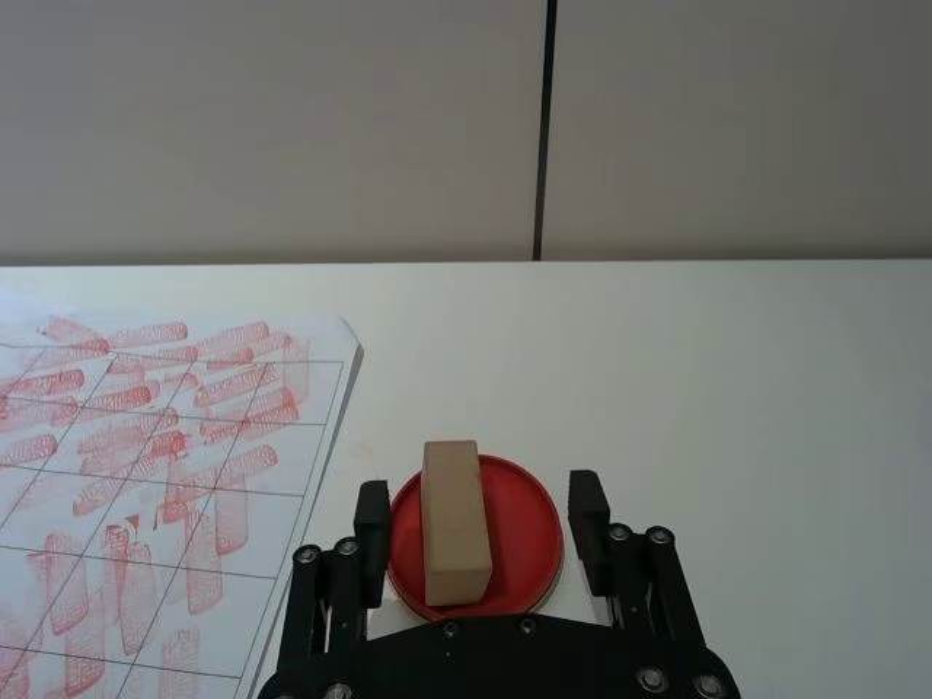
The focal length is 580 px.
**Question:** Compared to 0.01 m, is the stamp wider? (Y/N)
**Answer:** Y

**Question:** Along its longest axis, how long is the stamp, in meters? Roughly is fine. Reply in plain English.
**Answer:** End to end, the stamp spans about 0.05 m.

